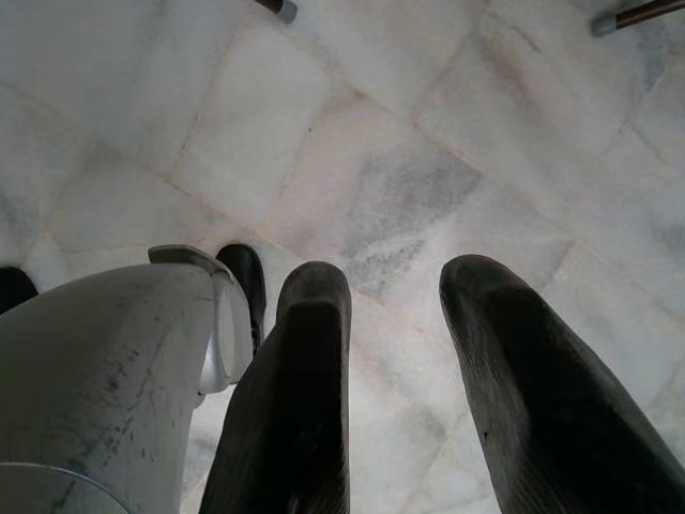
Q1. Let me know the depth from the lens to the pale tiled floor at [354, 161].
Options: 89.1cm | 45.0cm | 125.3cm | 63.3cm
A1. 63.3cm

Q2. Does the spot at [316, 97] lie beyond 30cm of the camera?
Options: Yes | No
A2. Yes

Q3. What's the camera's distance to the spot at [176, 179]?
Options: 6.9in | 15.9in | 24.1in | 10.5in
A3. 24.1in

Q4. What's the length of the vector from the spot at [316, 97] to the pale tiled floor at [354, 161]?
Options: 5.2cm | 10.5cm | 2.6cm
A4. 10.5cm

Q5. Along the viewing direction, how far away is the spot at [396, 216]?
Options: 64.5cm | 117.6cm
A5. 64.5cm

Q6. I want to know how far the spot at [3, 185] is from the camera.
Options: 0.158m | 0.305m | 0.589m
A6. 0.589m

